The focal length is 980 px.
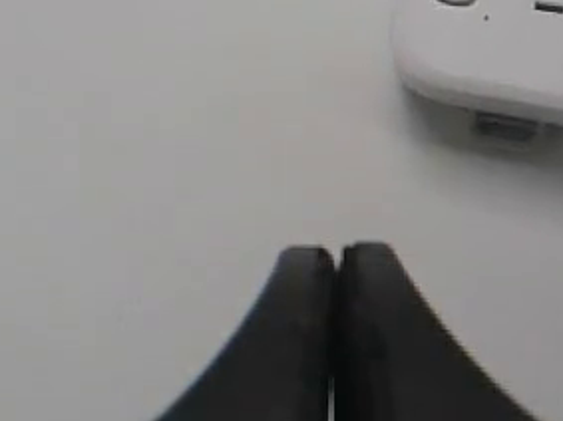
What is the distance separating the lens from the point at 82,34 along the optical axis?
0.305m

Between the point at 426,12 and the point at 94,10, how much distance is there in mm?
110

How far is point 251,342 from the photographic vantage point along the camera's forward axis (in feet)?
0.306

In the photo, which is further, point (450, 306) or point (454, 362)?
point (450, 306)

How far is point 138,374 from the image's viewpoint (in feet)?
0.956

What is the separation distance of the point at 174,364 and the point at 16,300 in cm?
5.3

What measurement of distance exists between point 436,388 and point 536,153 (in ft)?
0.645

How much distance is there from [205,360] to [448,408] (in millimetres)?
211

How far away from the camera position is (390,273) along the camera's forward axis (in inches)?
4.20

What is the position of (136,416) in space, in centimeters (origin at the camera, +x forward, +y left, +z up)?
(29.1, 4.1, -5.8)

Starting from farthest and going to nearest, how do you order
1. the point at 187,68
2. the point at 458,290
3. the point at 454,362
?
the point at 187,68, the point at 458,290, the point at 454,362

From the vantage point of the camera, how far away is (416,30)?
25.5 cm

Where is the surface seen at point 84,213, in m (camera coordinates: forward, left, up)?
(0.300, 0.059, -0.001)

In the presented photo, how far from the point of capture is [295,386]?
8.5 centimetres

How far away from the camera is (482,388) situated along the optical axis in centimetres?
8.5

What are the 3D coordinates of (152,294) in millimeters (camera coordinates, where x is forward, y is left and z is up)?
(293, 37, -24)

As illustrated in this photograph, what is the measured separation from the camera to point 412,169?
27.7cm

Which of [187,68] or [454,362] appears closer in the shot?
[454,362]

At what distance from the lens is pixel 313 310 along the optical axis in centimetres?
9.9

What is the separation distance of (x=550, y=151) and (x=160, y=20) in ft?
0.405

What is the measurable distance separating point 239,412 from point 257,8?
22.4 cm

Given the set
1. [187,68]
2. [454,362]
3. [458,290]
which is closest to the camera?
[454,362]
